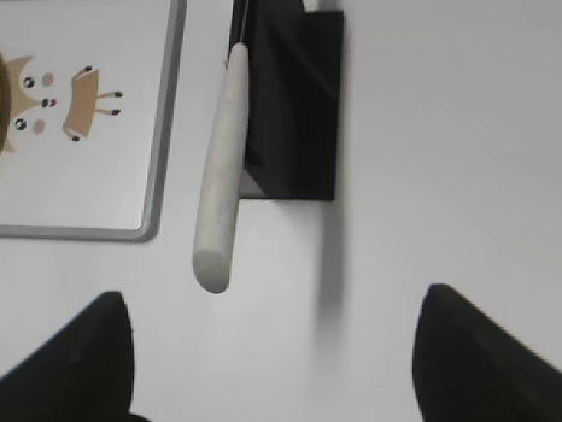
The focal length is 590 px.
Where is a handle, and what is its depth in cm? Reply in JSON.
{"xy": [218, 206], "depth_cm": 28.3}
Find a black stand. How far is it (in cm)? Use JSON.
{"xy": [296, 46], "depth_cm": 37.9}
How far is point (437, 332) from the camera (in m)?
0.106
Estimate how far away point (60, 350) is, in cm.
9.3
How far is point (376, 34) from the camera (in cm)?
45.4
